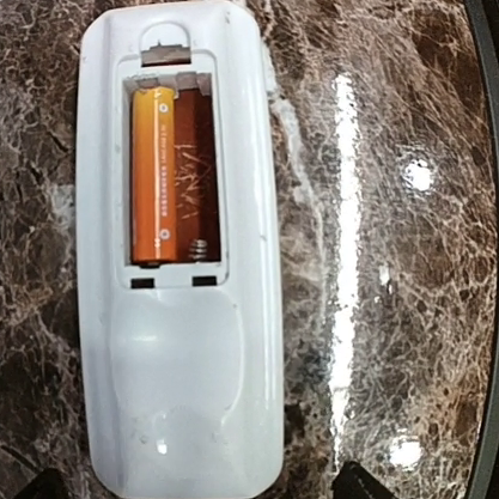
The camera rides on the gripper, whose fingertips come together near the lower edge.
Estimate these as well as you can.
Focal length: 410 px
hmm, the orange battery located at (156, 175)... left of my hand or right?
Left.
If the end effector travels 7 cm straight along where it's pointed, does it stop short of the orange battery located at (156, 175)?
Nope.
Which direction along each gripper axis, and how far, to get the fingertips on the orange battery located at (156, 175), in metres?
0.011 m to the left; 0.070 m up; 0.030 m forward.
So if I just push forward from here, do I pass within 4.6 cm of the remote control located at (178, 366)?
Yep.
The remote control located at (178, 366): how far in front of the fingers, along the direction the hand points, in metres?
0.010 m.
